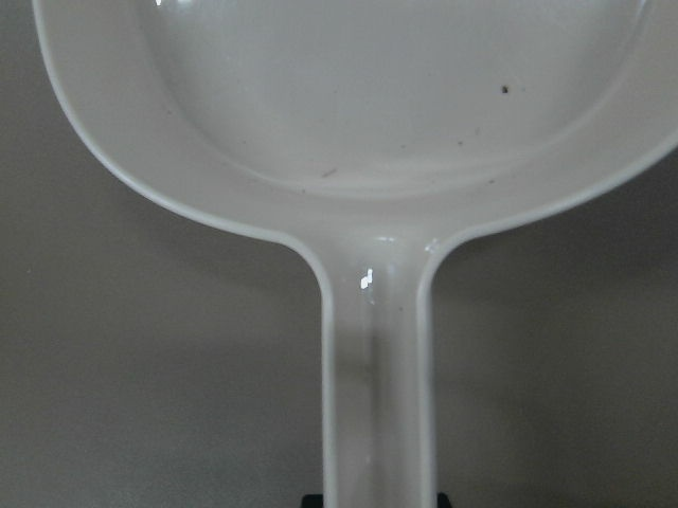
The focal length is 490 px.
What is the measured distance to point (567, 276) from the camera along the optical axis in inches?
7.63

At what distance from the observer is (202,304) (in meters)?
0.232

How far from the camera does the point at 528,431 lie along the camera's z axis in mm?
208

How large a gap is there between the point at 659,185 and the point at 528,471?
0.128 m

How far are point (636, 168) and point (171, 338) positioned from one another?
20.4 cm

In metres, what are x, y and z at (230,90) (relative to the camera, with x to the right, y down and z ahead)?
(-0.044, -0.067, 0.198)

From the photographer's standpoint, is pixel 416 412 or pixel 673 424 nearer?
pixel 416 412

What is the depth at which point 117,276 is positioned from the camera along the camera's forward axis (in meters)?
0.240

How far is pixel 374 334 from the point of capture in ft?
0.503

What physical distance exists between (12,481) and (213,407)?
0.476 ft

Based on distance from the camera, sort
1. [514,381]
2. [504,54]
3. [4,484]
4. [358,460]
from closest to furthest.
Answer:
[358,460] → [504,54] → [514,381] → [4,484]

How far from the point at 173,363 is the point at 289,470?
0.252ft

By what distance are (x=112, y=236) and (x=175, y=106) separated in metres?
0.078

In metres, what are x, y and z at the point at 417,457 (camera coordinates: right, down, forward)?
(0.024, 0.061, 0.150)

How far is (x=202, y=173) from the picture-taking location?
0.181 meters

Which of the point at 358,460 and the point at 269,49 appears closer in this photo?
the point at 358,460

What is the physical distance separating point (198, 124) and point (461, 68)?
104 mm

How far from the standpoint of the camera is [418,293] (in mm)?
153

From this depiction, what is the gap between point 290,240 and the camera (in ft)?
0.498

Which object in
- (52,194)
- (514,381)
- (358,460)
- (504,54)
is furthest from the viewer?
(52,194)

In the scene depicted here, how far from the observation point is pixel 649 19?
0.548 feet

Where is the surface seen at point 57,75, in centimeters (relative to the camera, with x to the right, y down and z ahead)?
(-9.5, -6.2, 16.6)

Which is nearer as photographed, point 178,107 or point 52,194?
point 178,107
